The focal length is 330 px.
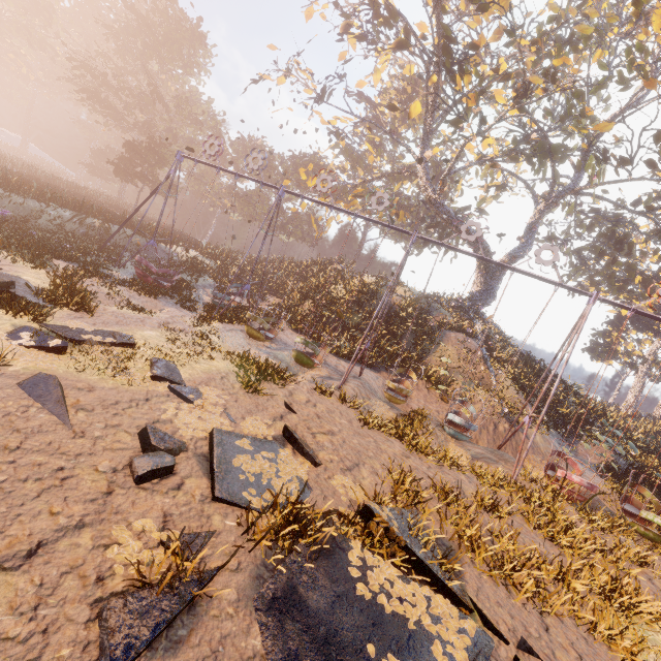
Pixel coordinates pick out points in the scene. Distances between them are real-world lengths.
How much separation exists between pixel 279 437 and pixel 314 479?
1.30 metres

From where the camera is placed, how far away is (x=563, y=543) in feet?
23.1

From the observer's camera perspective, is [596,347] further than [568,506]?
Yes

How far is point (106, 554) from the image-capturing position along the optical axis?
3.40m

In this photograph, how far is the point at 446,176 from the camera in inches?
831

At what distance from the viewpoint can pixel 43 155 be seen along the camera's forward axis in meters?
79.3

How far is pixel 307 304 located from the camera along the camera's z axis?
1969 centimetres

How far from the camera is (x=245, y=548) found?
4133 mm

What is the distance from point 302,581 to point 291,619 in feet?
1.42

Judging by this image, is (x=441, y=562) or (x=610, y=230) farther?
(x=610, y=230)

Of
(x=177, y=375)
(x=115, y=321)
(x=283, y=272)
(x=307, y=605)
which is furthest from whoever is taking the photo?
(x=283, y=272)

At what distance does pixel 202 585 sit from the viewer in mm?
3330

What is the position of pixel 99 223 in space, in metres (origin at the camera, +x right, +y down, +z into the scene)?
(-14.38, -6.66, 20.59)

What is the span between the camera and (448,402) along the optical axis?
14508mm

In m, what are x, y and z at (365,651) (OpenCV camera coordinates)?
(0.35, 3.28, 3.38)

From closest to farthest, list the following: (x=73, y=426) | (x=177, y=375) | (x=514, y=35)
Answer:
(x=73, y=426) < (x=177, y=375) < (x=514, y=35)

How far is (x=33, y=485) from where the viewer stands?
3.83 m

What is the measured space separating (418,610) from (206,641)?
7.93 feet

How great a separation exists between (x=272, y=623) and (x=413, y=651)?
154 centimetres

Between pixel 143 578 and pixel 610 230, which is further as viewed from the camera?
pixel 610 230

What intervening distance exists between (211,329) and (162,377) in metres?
5.18

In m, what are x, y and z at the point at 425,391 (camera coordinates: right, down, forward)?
(4.71, 3.06, 16.47)

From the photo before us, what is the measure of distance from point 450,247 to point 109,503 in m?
11.6
